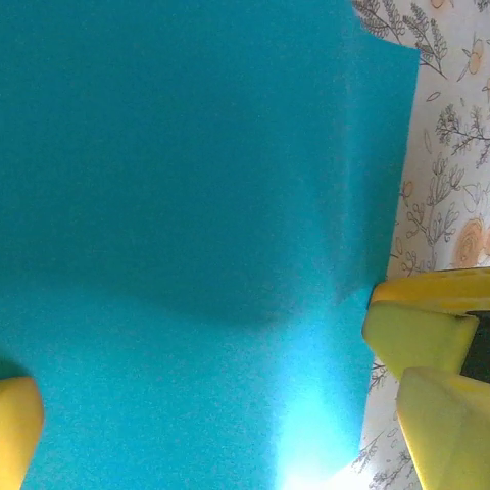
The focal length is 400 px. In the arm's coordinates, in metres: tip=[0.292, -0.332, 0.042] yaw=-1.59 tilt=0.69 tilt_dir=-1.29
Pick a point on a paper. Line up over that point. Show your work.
Paper: pixel (144, 204)
Spot straight below the gripper: (162, 350)
Gap right in the picture ≈ -0.003 m
Gap up in the picture ≈ 0.042 m
Picture right, in the arm's axes = (cos(yaw), sin(yaw)) = (cos(-1.59), sin(-1.59)) = (-0.019, -1.000)
Picture up, in the arm's axes = (-sin(yaw), cos(yaw)) = (1.000, -0.019)
Move = gap right × picture right + gap up × picture up = -0.003 × (-0.019, -1.000) + 0.042 × (1.000, -0.019) = (0.042, 0.002) m
Target = tip + move = (0.292, -0.332) + (0.042, 0.002) = (0.334, -0.330) m
Distance to move = √(0.042² + 0.002²) = 0.042 m
Lined up already (within 0.02 m)? 0.042 ≥ 0.02, so no
